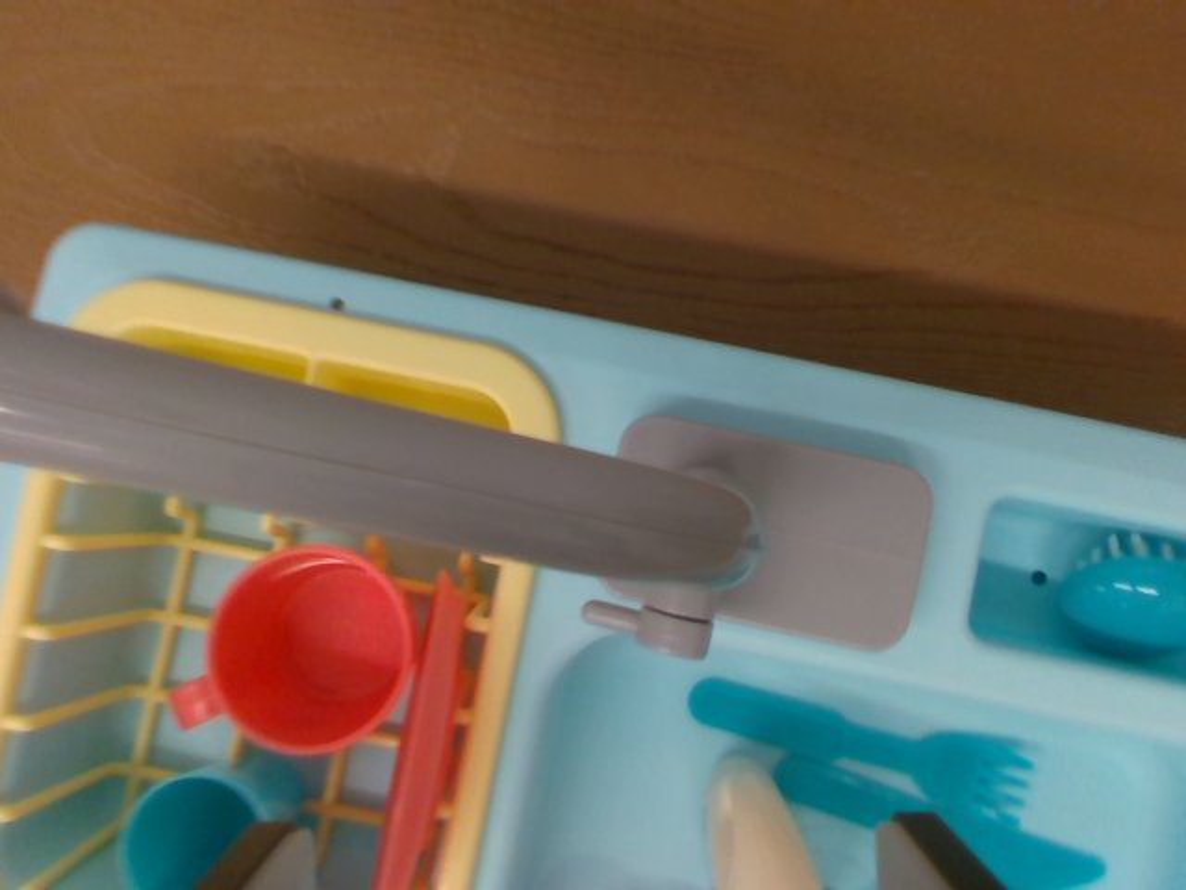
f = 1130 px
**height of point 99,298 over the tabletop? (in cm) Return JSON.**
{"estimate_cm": 9.9}

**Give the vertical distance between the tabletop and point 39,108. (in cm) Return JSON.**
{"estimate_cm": 0.0}

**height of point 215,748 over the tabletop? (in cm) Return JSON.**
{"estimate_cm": 4.5}

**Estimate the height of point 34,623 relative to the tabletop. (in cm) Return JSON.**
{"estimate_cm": 10.6}

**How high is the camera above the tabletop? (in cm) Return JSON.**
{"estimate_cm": 41.8}

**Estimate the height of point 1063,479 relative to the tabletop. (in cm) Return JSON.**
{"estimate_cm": 10.0}

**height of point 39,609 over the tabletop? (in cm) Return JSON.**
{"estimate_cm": 10.5}

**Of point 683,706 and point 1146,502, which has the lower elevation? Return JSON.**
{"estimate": "point 683,706"}

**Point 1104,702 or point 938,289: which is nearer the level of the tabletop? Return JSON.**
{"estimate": "point 938,289"}

